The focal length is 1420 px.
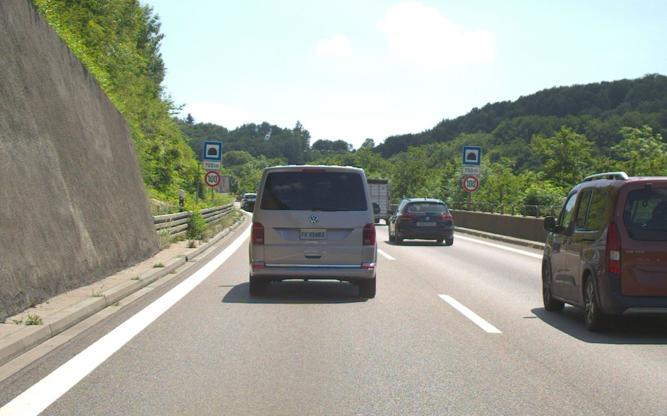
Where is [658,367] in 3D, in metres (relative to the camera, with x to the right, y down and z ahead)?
(2.93, 1.44, 12.79)

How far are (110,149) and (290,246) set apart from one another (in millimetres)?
7473

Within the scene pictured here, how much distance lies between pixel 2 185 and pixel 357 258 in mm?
5348

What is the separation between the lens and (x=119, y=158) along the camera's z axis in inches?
1071

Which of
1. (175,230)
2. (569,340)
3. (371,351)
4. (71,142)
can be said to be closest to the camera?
(371,351)

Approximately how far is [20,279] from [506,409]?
7.41 metres

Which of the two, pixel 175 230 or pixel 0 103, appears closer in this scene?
pixel 0 103

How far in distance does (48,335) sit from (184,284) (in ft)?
30.5

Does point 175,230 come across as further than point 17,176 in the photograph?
Yes

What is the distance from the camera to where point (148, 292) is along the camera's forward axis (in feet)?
68.9

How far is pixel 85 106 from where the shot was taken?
24.2m

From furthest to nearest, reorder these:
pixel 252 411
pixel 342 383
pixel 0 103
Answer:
pixel 0 103
pixel 342 383
pixel 252 411

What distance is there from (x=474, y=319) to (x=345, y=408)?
296 inches

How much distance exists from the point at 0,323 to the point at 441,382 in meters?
5.20

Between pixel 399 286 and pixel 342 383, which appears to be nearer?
pixel 342 383

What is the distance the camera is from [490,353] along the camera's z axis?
540 inches

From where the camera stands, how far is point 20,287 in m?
15.8

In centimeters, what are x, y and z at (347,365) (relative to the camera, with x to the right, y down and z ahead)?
(12, 138, 1246)

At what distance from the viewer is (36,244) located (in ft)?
56.9

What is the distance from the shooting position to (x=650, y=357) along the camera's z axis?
13.8 metres

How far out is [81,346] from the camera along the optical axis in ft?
44.8

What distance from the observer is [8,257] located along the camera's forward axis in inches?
614

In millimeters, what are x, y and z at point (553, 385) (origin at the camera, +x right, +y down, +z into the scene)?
(1795, 1441, 11573)
